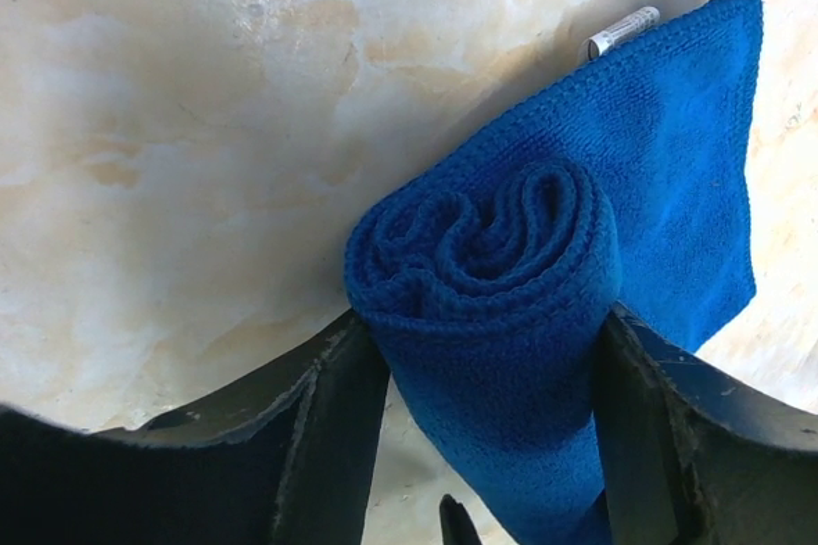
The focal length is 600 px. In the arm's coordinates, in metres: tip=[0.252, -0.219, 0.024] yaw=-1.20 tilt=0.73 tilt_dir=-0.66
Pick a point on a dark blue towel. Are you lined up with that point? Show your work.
Dark blue towel: pixel (578, 214)
Going straight down, the gripper lands at: (484, 306)
Error right in the image ≈ 0.011 m
Error up in the image ≈ 0.031 m
Image right, in the arm's axes = (cos(yaw), sin(yaw)) = (cos(-1.20), sin(-1.20)) = (0.362, -0.932)
Image up, in the arm's axes = (-sin(yaw), cos(yaw)) = (0.932, 0.362)
Move = error right × image right + error up × image up = 0.011 × (0.362, -0.932) + 0.031 × (0.932, 0.362) = (0.033, 0.001) m
Goal = tip + move = (0.252, -0.219) + (0.033, 0.001) = (0.285, -0.218) m
Distance to move = √(0.033² + 0.001²) = 0.033 m
Lined up (within 0.02 m)? 0.033 ≥ 0.02, so no
